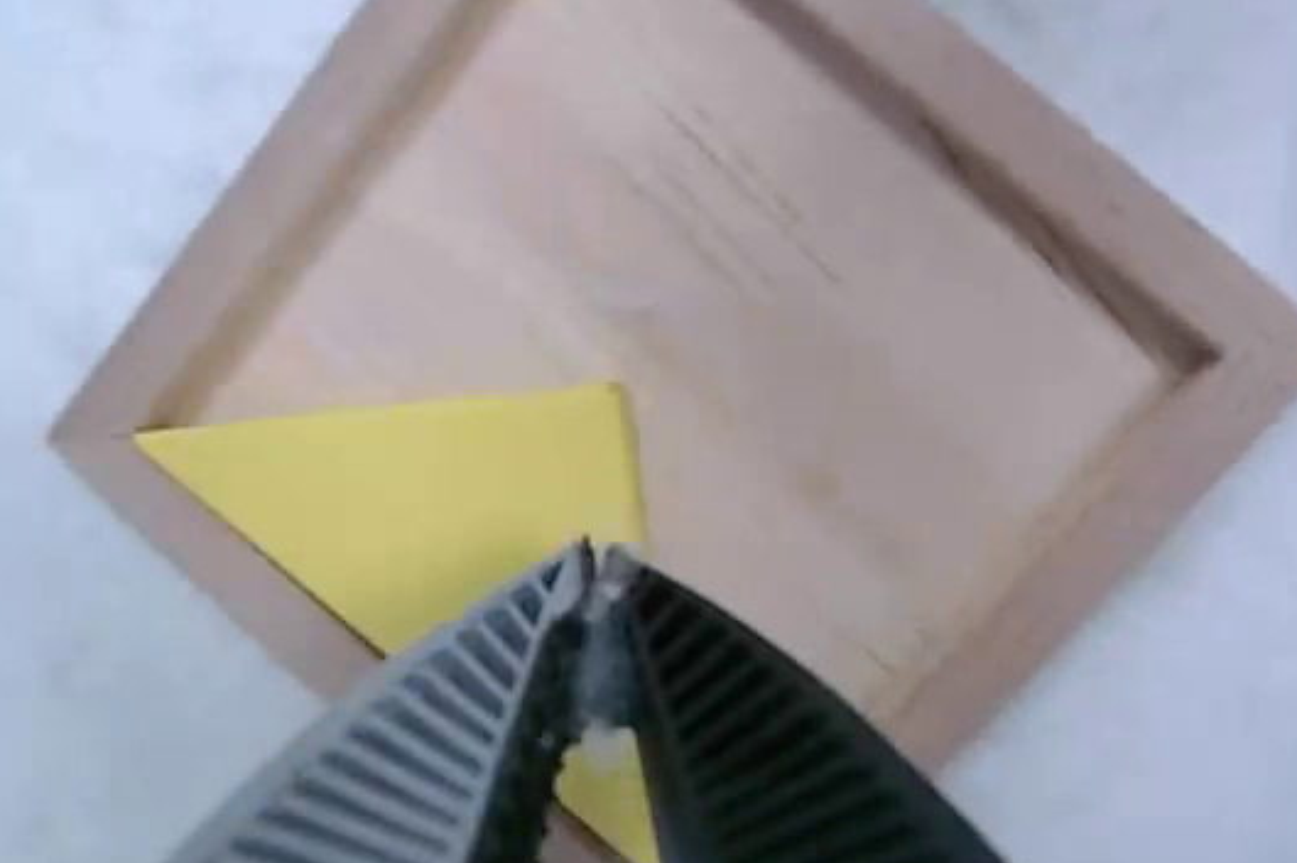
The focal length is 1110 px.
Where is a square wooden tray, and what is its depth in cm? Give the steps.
Position in the image: (954, 72)
Endpoints: (307, 89), (1026, 678)
Size in pixels = sqrt((1026 - 307)^2 + (678 - 89)^2) = 929 px
True size: about 11.7 cm
Distance from the camera = focal length * true size / size in pixels = 1110 * 11.7 / 929 = 14.0 cm
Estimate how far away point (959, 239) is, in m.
0.14
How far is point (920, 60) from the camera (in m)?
0.13
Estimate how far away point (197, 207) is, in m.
0.15
